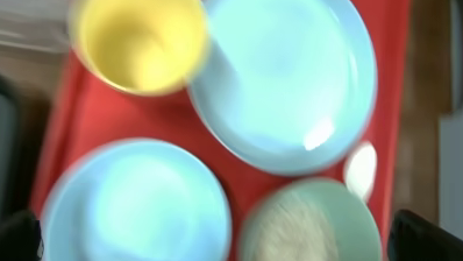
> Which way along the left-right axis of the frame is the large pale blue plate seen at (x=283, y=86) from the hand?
right
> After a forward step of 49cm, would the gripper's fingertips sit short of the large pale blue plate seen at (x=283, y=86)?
No
